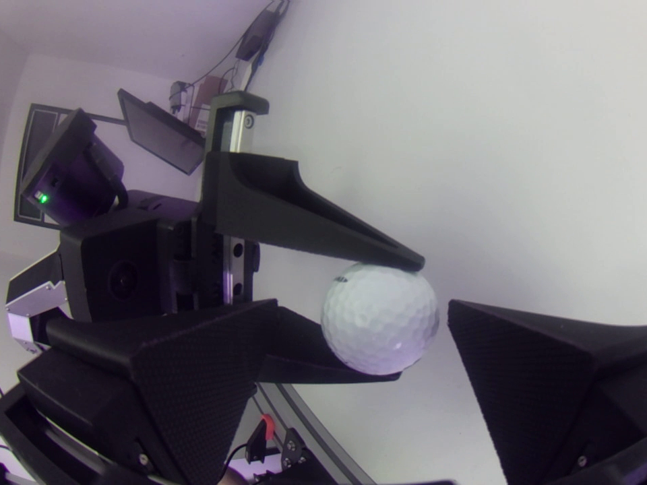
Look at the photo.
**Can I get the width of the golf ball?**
4.1 centimetres

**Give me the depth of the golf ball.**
9.5 centimetres

